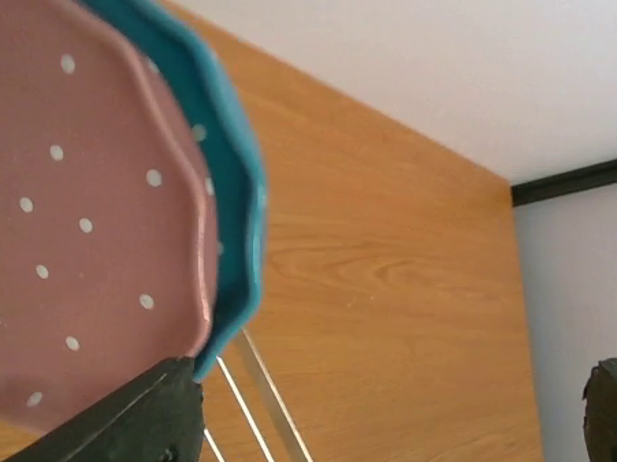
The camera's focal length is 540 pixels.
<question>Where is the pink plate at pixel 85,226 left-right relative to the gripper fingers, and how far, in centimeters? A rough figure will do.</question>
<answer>12 centimeters to the left</answer>
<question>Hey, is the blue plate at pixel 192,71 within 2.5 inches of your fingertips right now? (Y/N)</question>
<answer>N</answer>
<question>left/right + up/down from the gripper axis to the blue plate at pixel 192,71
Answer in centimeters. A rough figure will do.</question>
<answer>7 centimeters to the left, 3 centimeters up</answer>
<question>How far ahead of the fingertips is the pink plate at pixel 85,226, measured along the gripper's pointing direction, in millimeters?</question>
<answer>approx. 111 millimeters</answer>
